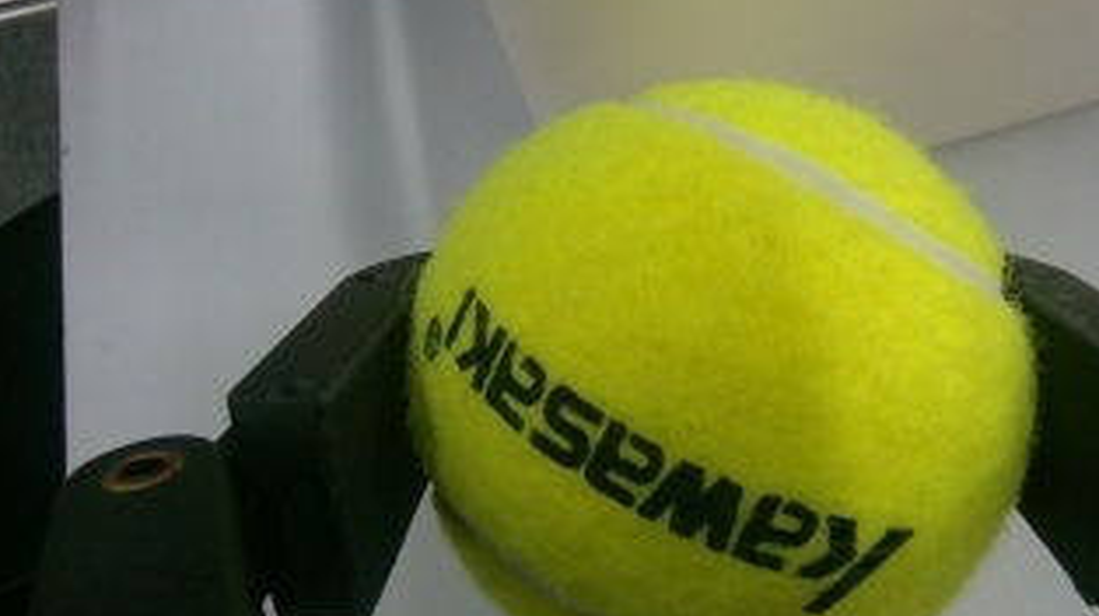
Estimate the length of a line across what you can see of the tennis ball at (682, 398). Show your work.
Real span: about 6.1 cm
Edges: (427, 466), (1012, 312)
Span in the image = sqrt((1012 - 427)^2 + (466 - 312)^2) = 605 px
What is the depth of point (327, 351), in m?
0.075
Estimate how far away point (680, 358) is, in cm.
6.4
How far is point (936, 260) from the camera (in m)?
0.070
